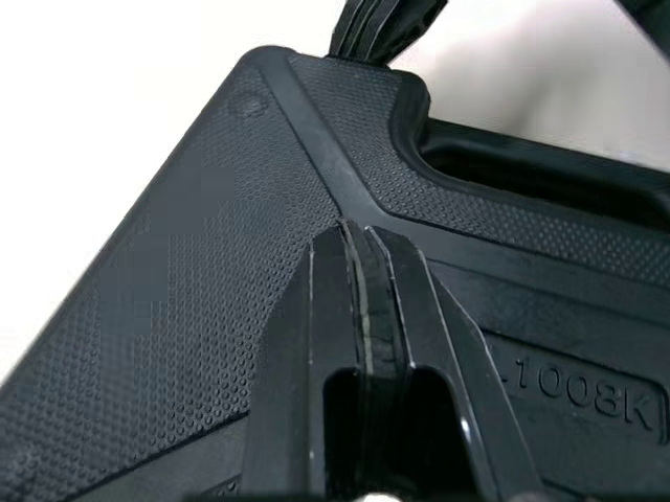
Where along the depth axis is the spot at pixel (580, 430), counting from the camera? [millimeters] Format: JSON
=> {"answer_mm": 82}
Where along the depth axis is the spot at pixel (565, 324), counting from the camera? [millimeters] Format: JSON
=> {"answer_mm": 91}
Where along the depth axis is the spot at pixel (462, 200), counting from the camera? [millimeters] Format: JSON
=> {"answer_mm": 111}
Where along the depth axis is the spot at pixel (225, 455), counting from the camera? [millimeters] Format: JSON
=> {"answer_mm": 81}
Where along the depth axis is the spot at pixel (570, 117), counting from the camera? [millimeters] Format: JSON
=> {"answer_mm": 224}
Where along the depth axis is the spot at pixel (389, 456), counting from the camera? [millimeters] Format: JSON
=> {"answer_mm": 63}
